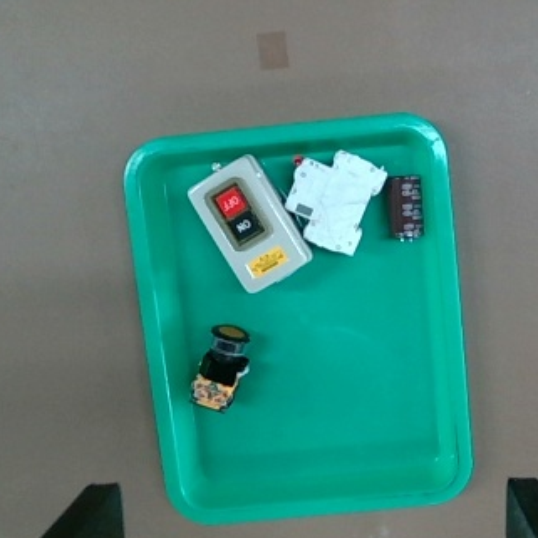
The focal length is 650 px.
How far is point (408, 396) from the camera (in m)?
0.570
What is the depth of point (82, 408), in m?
0.575
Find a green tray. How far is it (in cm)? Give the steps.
Pixel: (347, 419)
Opposite edges: (281, 127), (319, 514)
Size in pixels = √((319 − 281)² + (514 − 127)²) = 389 px
Actual size ≈ 33.0 cm
Distance from the camera = focal length × actual size / size in pixels = 650 × 33.0 / 389 = 55.1 cm
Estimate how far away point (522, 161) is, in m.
0.546
